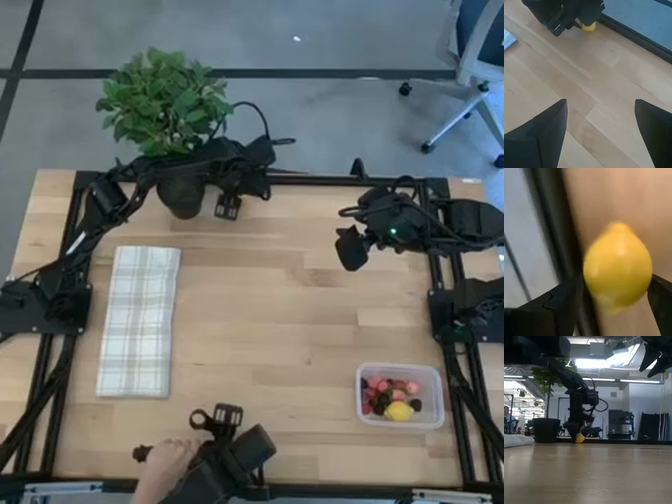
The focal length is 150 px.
- How far back from the lens is the yellow toy lemon located at (x=618, y=268) in m? Number only.
= 0.079
